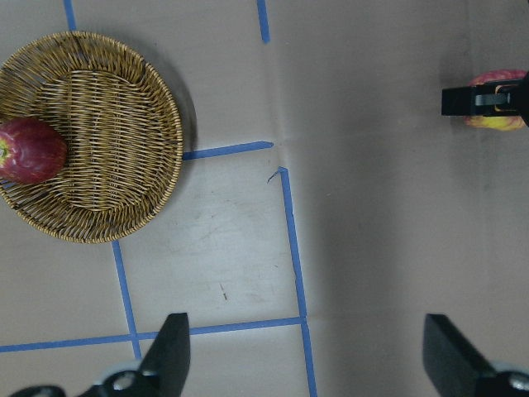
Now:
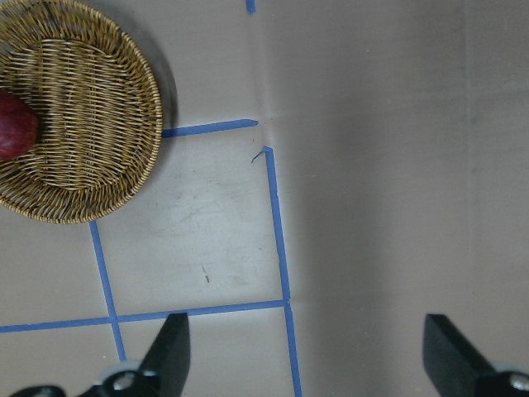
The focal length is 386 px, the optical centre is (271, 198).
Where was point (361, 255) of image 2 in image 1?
[376, 272]
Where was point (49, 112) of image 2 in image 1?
[76, 137]
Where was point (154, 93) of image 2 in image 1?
[176, 118]
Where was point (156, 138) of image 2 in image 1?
[177, 161]
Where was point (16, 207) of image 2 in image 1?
[45, 227]
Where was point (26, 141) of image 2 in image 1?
[55, 165]
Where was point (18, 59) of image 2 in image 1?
[49, 89]
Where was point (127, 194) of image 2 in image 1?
[149, 214]
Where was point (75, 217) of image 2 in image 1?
[100, 237]
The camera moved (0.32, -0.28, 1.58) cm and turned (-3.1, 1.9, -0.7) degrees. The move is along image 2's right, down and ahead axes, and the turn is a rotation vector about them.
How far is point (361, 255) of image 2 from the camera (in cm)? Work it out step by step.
Match in image 1: (376, 272)
Lens distortion: small
Corrected for the turn = (376, 272) rotated by (3.1, -1.9, 0.7) degrees = (361, 251)
Parallax in y = 251 - 255 = -4 px, too small to triangulate
Estimated depth ≈ 49.5 cm
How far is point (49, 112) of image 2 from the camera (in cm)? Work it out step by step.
Match in image 1: (76, 137)
Lens distortion: small
Corrected for the turn = (76, 137) rotated by (3.1, -1.9, 0.7) degrees = (58, 112)
Parallax in x = 58 - 49 = 9 px, too small to triangulate
Estimated depth ≈ 46.2 cm
